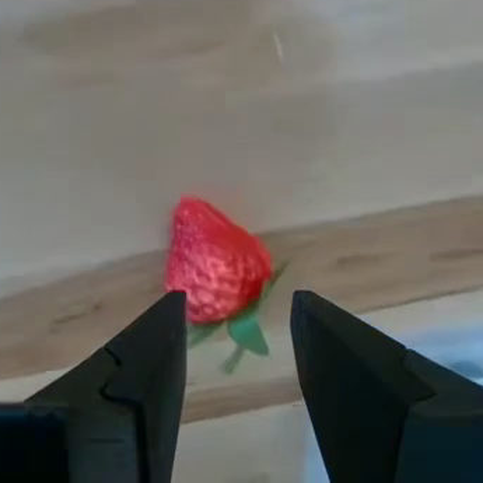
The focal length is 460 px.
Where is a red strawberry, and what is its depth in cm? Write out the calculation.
Position in the image: (220, 259)
Endpoints: (171, 242), (254, 301)
Size in the image = √((254 - 171)² + (301 - 242)²) = 102 px
Physical size ≈ 3.0 cm
Depth = focal length · physical size / size in the image = 460 · 3.0 / 102 = 13.5 cm
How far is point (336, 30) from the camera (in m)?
0.12
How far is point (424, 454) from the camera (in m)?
0.06
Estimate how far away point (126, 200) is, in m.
0.13
